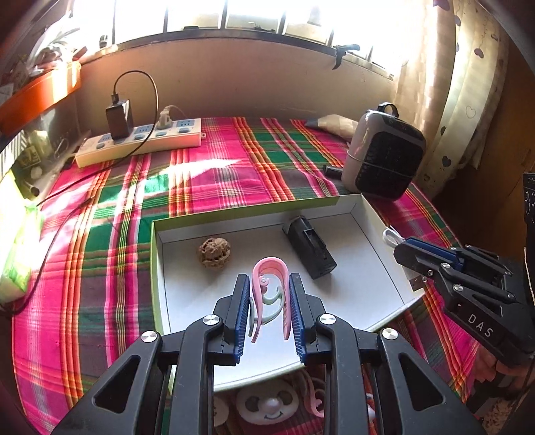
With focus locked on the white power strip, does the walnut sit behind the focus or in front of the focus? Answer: in front of the focus
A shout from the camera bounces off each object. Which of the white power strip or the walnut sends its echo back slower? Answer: the white power strip
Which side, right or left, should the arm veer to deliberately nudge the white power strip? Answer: left
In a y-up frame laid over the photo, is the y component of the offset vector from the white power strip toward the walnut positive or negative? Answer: negative
